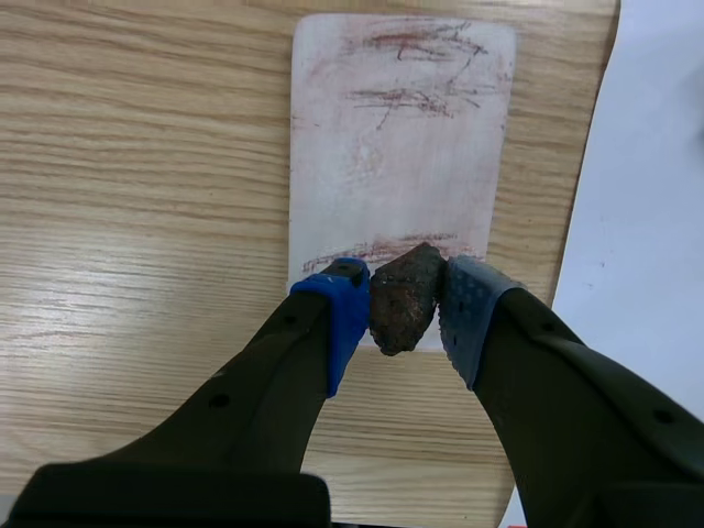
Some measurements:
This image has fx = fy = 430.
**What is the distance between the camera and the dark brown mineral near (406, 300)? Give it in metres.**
0.135 metres

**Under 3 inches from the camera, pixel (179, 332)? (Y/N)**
N

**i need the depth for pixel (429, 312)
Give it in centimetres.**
14.0 centimetres

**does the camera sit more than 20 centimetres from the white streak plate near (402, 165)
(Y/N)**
N

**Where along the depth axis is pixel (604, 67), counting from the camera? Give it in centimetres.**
12.9 centimetres

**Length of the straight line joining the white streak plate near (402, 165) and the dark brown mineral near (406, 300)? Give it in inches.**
1.6 inches

